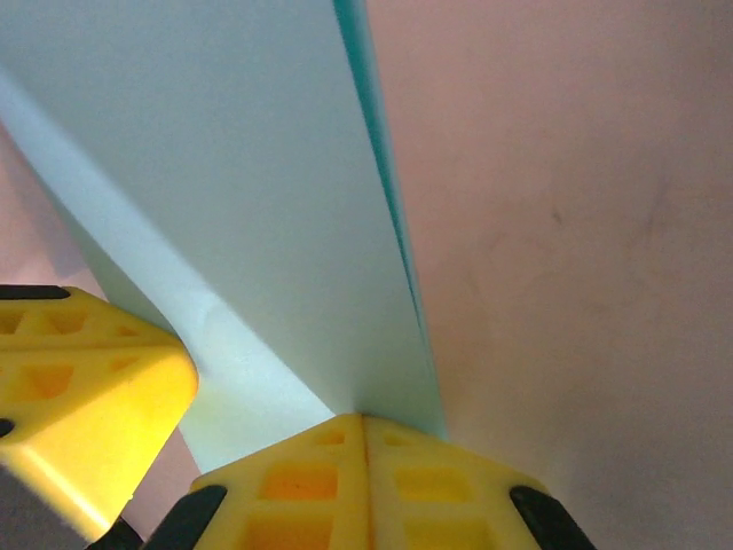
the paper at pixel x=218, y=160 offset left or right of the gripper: left: 2.7 centimetres
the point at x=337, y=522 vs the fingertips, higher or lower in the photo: lower
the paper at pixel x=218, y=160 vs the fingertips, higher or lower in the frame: higher
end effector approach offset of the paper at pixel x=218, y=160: 1.0 centimetres
